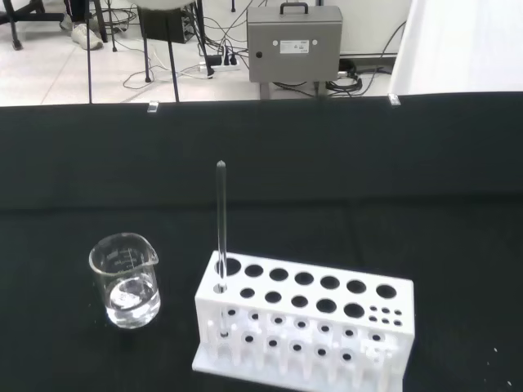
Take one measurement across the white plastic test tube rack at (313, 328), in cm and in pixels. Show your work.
Physical span ≈ 22.5 cm
Opposite edges: (197, 311), (412, 343)
Span in pixels = √((412 − 197)² + (343 − 311)²) = 217 px
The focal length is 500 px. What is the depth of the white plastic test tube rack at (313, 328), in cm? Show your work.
Distance from the camera = focal length × physical span ÷ span in pixels = 500 × 22.5 ÷ 217 = 51.8 cm
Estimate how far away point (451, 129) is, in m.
0.945
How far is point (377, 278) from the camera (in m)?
0.551
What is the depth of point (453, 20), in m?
1.632
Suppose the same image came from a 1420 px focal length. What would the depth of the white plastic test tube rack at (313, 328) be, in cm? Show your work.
Distance from the camera = focal length × physical span ÷ span in pixels = 1420 × 22.5 ÷ 217 = 147.2 cm
